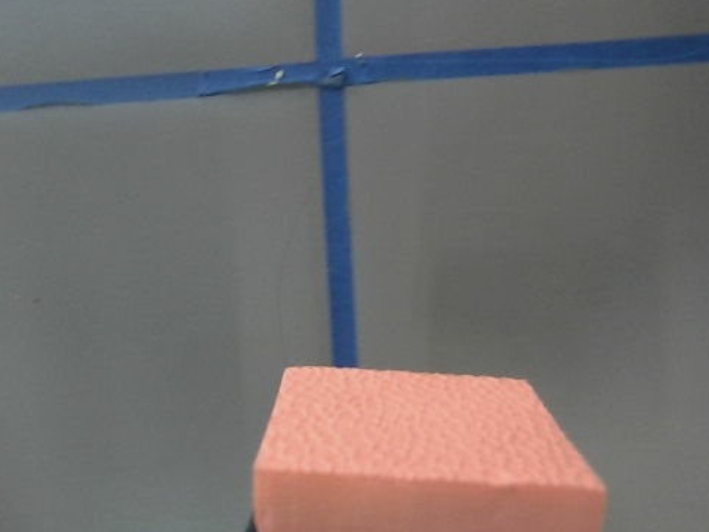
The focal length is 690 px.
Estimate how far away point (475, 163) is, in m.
0.25
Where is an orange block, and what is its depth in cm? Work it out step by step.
Location: (429, 509)
Opposite edges: (255, 504), (604, 504)
Size in pixels = 604 - 255 = 349 px
Actual size ≈ 6.0 cm
Distance = focal length × actual size / size in pixels = 690 × 6.0 / 349 = 11.9 cm
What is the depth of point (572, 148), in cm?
25.0
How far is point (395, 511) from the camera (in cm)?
11.7
